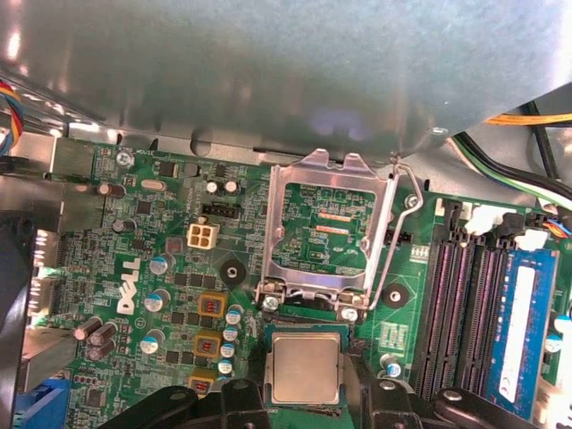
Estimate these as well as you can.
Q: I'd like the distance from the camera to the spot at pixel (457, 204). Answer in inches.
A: Maybe 6.0 inches.
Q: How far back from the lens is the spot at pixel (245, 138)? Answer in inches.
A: 5.7 inches, roughly.
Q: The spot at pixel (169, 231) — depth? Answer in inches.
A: That's 6.3 inches.
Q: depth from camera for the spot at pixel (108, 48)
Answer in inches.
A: That's 2.8 inches.
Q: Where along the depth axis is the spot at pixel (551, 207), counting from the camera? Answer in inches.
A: It's roughly 6.3 inches from the lens.
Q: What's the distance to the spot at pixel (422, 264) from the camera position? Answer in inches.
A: It's 6.3 inches away.
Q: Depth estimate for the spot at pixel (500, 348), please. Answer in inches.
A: Approximately 5.9 inches.
